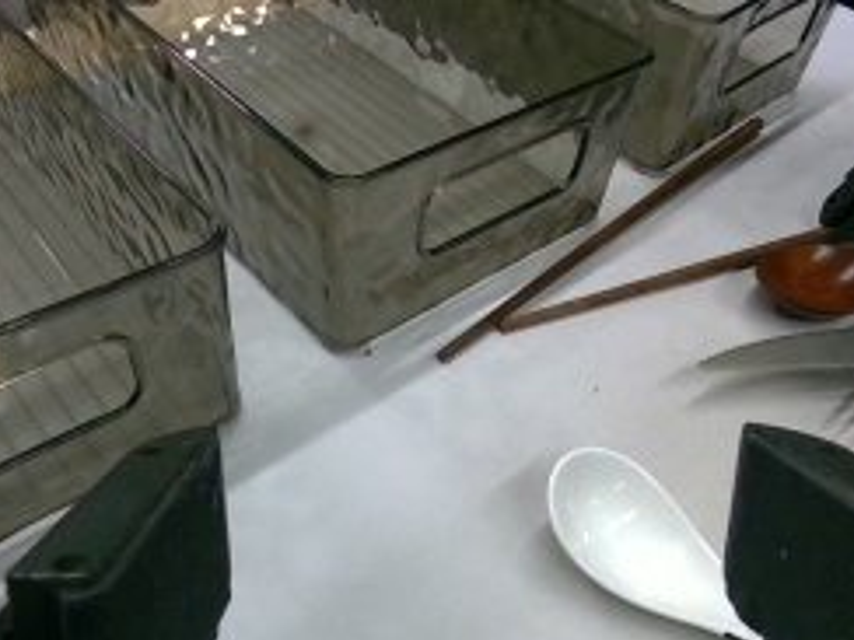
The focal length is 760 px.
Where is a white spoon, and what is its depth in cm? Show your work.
Location: (624, 529)
Endpoints: (557, 464), (733, 639)
Size in pixels = √((733 - 557)² + (639 - 464)²) = 248 px
Real size ≈ 7.0 cm
Distance = focal length × real size / size in pixels = 760 × 7.0 / 248 = 21.5 cm
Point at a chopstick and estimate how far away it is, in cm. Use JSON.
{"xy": [747, 131], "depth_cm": 39.1}
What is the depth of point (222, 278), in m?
0.21
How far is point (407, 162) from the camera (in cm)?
23.2
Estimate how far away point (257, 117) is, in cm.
24.0
